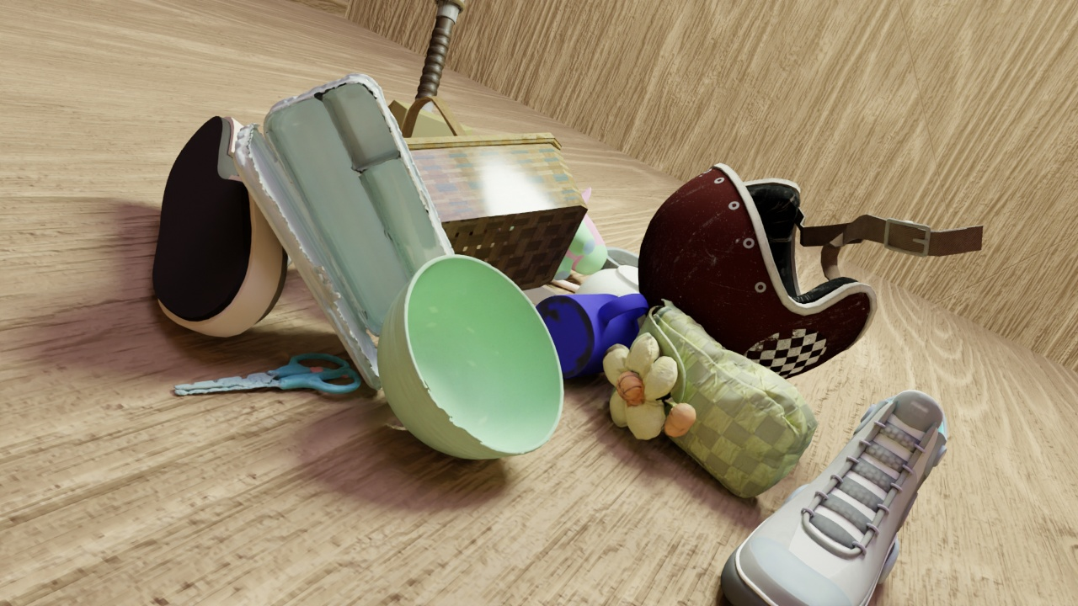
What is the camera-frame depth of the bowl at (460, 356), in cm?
55.4
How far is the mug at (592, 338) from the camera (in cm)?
74.8
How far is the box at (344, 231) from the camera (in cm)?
57.5
